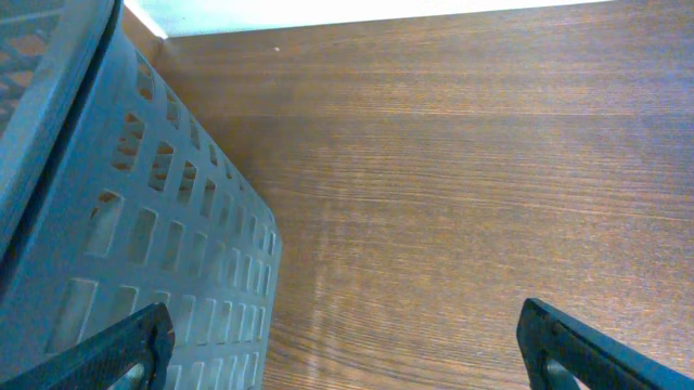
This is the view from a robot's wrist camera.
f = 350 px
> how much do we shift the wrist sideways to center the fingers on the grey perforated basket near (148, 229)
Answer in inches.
Looks like 3.7 inches to the left.
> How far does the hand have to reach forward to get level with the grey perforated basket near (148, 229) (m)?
0.069 metres forward.
